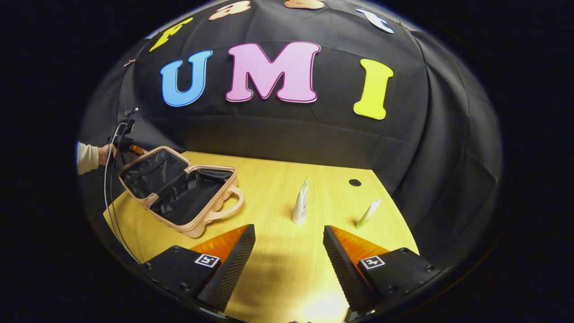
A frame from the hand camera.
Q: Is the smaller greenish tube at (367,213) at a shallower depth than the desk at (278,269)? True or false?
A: False.
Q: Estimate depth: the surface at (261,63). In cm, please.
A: 39.8 cm.
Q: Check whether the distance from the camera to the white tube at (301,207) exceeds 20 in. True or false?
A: False.
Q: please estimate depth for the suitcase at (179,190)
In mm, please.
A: 421 mm.
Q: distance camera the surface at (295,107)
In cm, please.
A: 50.8 cm.
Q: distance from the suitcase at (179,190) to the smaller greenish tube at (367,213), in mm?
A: 611 mm.
